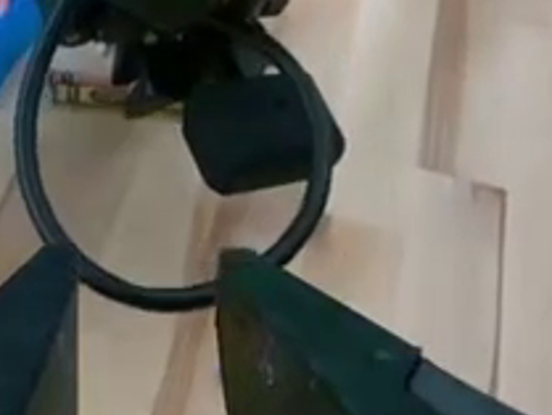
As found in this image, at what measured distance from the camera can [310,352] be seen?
0.080 m

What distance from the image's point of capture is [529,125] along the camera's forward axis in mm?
487

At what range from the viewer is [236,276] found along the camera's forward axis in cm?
10.1

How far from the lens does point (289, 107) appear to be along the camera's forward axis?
1.130 ft

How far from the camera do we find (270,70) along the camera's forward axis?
36.1 cm

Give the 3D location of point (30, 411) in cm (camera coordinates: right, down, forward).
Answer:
(-1.9, 1.6, 6.4)

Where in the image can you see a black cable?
(136, 292)

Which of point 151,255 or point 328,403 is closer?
point 328,403

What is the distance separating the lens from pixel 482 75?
1.656 feet

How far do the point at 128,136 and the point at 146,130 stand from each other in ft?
0.034

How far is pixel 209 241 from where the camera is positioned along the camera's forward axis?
0.405m

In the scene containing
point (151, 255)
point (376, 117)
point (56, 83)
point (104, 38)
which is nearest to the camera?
point (104, 38)

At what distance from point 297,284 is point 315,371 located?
2.0 cm

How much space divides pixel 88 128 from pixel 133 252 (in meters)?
0.079

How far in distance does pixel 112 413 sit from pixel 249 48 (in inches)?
6.25

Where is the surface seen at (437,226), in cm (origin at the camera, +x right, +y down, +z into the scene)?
(7.3, 0.8, 43.5)

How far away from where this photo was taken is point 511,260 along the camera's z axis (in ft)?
1.410

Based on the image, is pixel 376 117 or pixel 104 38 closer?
pixel 104 38
